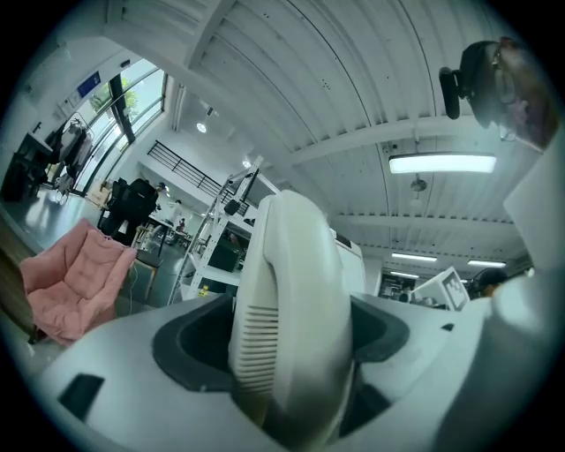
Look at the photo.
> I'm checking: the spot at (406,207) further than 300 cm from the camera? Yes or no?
No
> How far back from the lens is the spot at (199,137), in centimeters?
523.5 cm
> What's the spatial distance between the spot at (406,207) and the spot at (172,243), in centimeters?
702.5 cm
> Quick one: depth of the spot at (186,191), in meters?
5.438 m
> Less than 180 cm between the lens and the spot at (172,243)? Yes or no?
No
